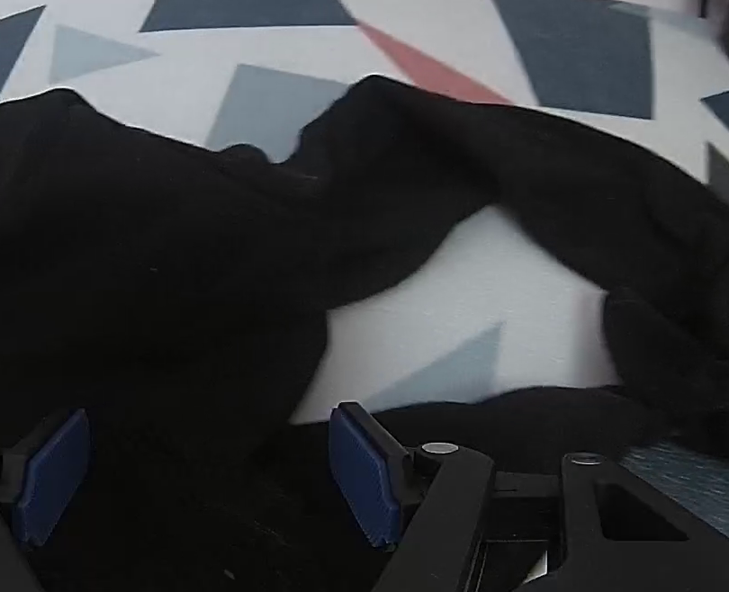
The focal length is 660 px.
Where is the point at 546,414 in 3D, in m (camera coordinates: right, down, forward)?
(0.049, 0.031, 0.173)

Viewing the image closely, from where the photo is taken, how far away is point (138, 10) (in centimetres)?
31.7

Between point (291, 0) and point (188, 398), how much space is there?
25.5 cm

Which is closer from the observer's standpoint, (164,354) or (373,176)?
(164,354)

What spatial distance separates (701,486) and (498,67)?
0.208 metres

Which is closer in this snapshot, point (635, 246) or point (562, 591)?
point (562, 591)

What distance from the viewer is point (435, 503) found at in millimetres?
84

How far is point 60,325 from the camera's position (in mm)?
146

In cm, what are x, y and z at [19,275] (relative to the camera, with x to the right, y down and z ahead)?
(-10.0, -0.5, 17.9)

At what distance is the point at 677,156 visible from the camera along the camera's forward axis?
0.936 ft

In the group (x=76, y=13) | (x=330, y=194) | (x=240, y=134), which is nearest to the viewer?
(x=330, y=194)

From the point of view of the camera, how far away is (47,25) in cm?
30.5

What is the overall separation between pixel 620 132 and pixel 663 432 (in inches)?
6.01

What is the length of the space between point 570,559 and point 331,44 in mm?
283

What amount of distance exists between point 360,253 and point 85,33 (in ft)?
0.648

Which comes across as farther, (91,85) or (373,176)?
(91,85)

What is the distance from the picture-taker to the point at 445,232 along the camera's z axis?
23.7 centimetres

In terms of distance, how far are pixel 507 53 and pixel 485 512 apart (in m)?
0.280

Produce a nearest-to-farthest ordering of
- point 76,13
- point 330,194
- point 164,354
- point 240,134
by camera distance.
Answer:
1. point 164,354
2. point 330,194
3. point 240,134
4. point 76,13

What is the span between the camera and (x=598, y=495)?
0.293 ft

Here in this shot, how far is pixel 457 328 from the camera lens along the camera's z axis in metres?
0.219

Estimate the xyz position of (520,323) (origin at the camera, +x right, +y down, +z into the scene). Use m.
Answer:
(0.053, 0.009, 0.223)

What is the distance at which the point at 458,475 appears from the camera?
0.300 feet
